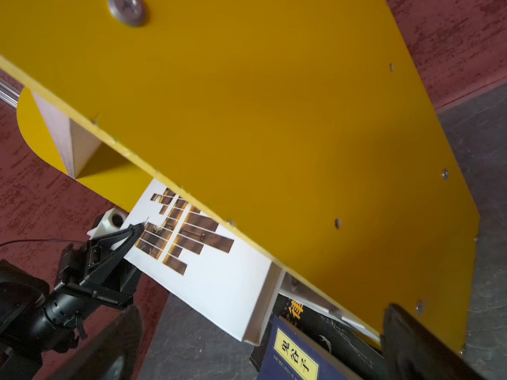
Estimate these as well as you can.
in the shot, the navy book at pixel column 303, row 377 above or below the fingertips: below
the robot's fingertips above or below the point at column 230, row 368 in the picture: above
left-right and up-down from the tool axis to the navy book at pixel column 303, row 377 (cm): right: 6.3, down: 28.7
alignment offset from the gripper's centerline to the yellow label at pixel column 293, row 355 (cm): right: 5.3, down: 28.5
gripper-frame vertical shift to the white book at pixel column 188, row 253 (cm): down: 8.3
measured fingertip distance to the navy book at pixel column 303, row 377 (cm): 31.9
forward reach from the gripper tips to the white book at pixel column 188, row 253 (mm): 129
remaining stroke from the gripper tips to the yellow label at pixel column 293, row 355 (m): 0.151
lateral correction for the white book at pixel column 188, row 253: left
